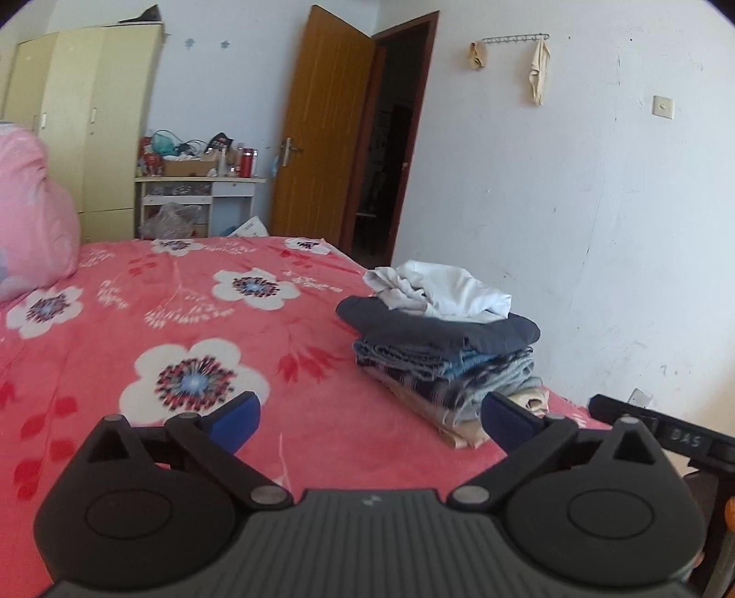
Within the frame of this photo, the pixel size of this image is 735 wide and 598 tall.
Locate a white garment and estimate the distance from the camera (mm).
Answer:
(443, 288), 549 mm

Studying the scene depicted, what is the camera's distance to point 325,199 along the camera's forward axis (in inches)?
98.53

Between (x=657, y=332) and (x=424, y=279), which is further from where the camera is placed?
(x=657, y=332)

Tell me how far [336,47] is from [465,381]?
250.0 centimetres

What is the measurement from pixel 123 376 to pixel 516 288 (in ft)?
4.833

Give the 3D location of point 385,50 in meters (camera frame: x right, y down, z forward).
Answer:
(0.119, -2.206, 2.242)

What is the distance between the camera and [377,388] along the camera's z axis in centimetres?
56.5

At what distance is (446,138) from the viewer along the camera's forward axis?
171.0cm

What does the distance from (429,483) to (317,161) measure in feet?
7.671

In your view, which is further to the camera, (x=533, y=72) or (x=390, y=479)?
(x=533, y=72)

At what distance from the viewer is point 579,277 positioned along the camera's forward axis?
1.175m

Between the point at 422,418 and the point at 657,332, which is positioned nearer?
the point at 422,418

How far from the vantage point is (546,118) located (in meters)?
1.170

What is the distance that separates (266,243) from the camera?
1.235 meters

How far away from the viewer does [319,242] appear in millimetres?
1382

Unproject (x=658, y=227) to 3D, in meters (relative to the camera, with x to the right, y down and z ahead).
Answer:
(1.009, -0.308, 0.862)

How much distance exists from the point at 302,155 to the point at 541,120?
1553mm

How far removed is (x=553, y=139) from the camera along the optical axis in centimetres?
116.9
